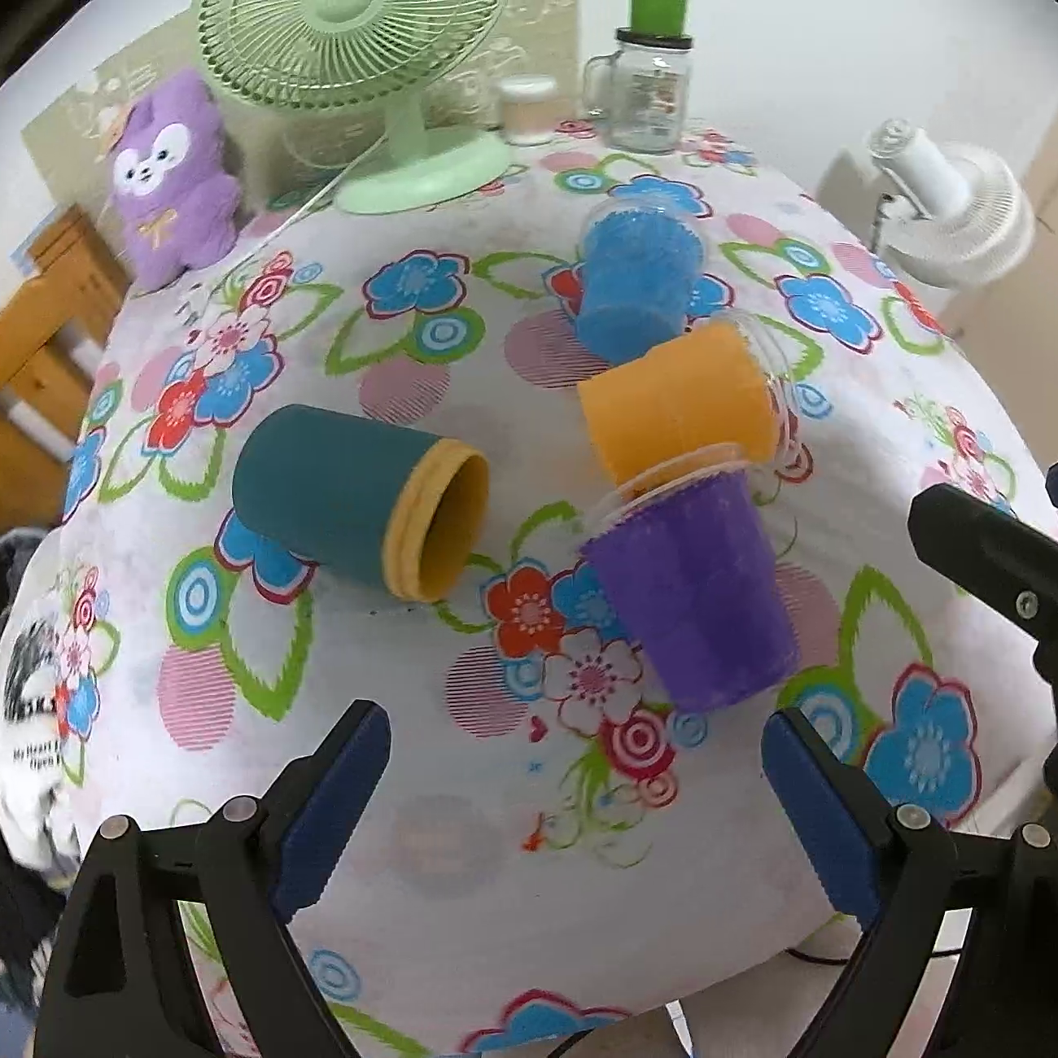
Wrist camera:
Q1. Which one is deeper in the image, the purple cup at (678,548) or the blue cup at (641,255)?
a: the purple cup
b: the blue cup
A1. b: the blue cup

Q2. Give me a length estimate for the purple cup at (678,548).
a: 5.8 inches
b: 3.3 inches
c: 1.1 inches
d: 1.9 inches
A2. b: 3.3 inches

Q3. Is the breadth of the purple cup at (678,548) smaller than 5 inches?
a: No
b: Yes
A3. b: Yes

